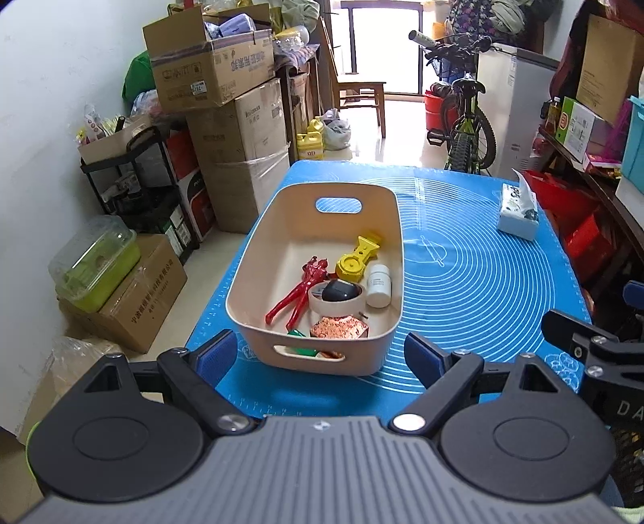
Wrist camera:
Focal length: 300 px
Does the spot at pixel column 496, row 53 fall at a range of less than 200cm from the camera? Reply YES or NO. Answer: YES
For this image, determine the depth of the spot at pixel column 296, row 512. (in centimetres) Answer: roughly 3.6cm
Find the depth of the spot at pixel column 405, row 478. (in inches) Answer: roughly 1.7in
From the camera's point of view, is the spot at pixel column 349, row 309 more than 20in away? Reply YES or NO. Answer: NO
